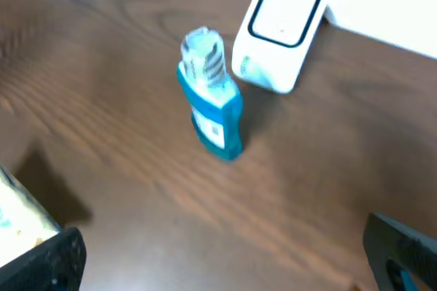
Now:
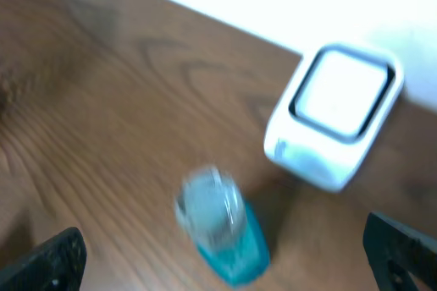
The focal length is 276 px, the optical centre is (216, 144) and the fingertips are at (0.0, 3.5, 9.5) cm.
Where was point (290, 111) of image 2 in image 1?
[249, 31]
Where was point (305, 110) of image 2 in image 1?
[259, 29]
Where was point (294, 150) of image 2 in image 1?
[255, 63]
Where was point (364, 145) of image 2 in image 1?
[304, 49]
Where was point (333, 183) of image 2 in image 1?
[285, 84]
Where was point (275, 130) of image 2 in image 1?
[239, 49]
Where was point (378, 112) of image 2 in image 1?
[311, 24]
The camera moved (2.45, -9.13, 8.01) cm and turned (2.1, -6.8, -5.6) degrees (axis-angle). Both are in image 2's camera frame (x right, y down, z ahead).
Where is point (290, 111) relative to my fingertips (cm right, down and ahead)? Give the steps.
In image 1: (249, 31)
Lens distortion: small
With the camera's turn undone = (249, 31) rotated by (-2.1, 6.8, 5.6) degrees = (293, 45)
Disparity in y = 45 - 111 = -66 px
Pixels from centre = 45 - 144 = -99 px
Depth = (focal length × move down - pixels from centre × move ahead) / disparity = (276 × (-9.13) - (-99) × 8.01) / (-66) = (-2519.88 - (-792.99)) / (-66) = -1726.89 / (-66) = 26.2 cm
Right of the camera = (x - centre x) × depth / focal length = (290 - 216) × 26.2 / 276 = 7.0 cm
Down from the camera = (y - centre y) × depth / focal length = (111 - 144) × 26.2 / 276 = -3.1 cm
From the fingertips = (right, down, depth) - fingertips = (7.0, -3.1, 26.2) - (0.0, 3.5, 9.5) = (7.0, -6.6, 16.7) cm
Between the fingers? no
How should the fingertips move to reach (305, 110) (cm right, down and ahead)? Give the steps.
In image 1: (259, 29)
Lens distortion: small
With the camera's turn undone = (259, 29) rotated by (-2.1, 6.8, 5.6) degrees = (303, 44)
Disparity in y = 44 - 110 = -66 px
Pixels from centre = 44 - 144 = -100 px
Depth = (focal length × move down - pixels from centre × move ahead) / disparity = (276 × (-9.13) - (-100) × 8.01) / (-66) = (-2519.88 - (-801)) / (-66) = -1718.88 / (-66) = 26.0 cm
Right of the camera = (x - centre x) × depth / focal length = (305 - 216) × 26.0 / 276 = 8.4 cm
Down from the camera = (y - centre y) × depth / focal length = (110 - 144) × 26.0 / 276 = -3.2 cm
From the fingertips = (right, down, depth) - fingertips = (8.4, -3.2, 26.0) - (0.0, 3.5, 9.5) = (8.4, -6.7, 16.5) cm
Between the fingers? no
